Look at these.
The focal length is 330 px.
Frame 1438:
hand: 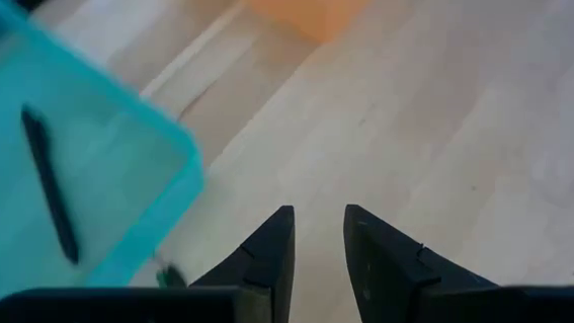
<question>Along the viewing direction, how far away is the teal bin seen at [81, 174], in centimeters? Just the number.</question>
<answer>26.5</answer>
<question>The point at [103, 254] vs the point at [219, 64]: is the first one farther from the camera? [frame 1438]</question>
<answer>No.</answer>
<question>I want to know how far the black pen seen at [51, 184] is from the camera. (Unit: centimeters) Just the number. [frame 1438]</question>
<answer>25.7</answer>
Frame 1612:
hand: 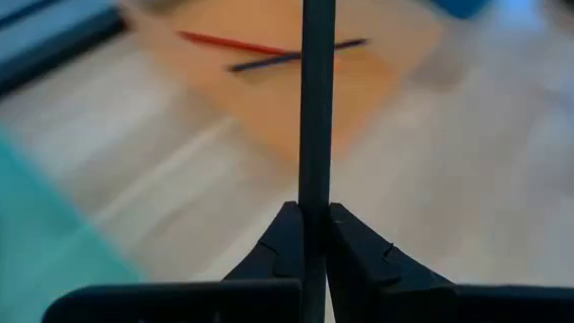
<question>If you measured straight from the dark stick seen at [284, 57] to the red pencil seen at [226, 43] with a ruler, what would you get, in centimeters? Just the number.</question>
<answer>6.4</answer>
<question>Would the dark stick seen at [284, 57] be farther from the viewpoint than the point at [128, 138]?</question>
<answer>Yes.</answer>
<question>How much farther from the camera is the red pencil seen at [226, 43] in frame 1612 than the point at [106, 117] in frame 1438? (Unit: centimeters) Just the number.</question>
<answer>6.7</answer>
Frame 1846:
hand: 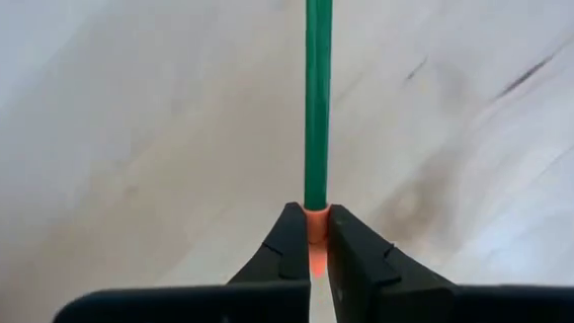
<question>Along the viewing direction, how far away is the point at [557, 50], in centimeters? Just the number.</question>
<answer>14.7</answer>
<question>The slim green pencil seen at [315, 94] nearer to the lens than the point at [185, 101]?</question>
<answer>Yes.</answer>
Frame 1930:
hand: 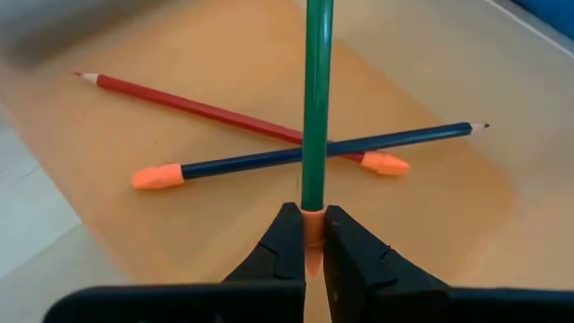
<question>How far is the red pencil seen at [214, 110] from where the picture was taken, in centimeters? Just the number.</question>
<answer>18.3</answer>
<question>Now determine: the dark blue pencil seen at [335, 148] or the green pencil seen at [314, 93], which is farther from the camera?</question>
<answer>dark blue pencil</answer>
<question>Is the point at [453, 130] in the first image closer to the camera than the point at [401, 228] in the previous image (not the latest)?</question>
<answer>No.</answer>
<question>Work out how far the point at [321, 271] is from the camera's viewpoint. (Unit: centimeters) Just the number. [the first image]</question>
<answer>24.1</answer>
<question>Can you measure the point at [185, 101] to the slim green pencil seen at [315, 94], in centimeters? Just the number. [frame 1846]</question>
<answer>6.6</answer>
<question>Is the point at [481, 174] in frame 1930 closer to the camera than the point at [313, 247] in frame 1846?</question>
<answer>No.</answer>
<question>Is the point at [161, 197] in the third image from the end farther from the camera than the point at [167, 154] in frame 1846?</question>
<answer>Yes.</answer>
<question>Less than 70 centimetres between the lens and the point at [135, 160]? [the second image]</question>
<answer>Yes.</answer>
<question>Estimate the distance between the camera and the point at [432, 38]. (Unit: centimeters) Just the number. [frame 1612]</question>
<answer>39.5</answer>
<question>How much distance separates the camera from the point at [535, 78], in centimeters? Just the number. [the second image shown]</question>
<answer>38.3</answer>
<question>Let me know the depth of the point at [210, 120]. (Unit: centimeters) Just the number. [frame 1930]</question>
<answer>18.4</answer>
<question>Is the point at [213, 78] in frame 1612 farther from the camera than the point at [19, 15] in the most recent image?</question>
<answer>Yes.</answer>
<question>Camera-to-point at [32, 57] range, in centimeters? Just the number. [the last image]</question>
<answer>17.7</answer>
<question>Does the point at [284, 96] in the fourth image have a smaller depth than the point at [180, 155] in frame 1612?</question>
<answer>Yes.</answer>
